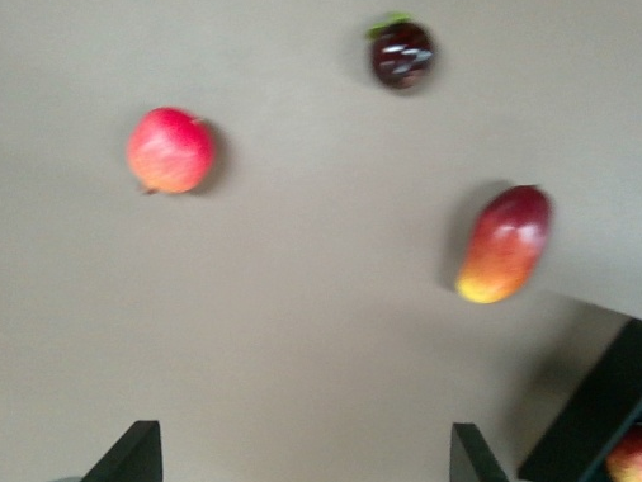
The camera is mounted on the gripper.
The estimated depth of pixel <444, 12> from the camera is 0.471 metres.
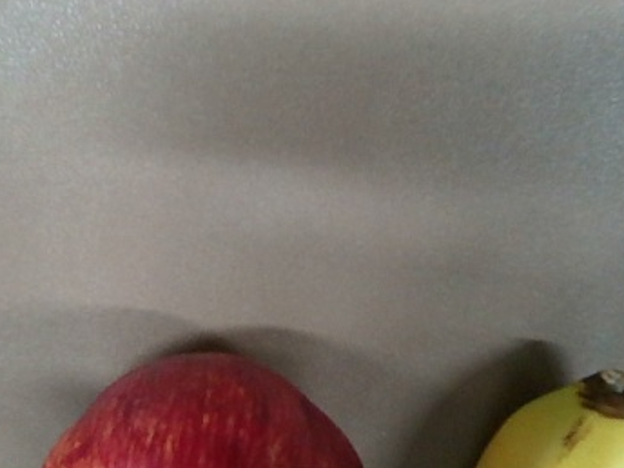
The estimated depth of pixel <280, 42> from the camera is 0.160 metres.
